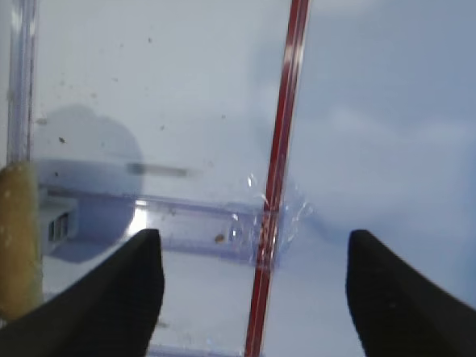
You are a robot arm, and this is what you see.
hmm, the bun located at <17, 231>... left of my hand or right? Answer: For the bun located at <17, 231>, it's left.
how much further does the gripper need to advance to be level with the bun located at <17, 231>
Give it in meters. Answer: Around 0.05 meters to go.
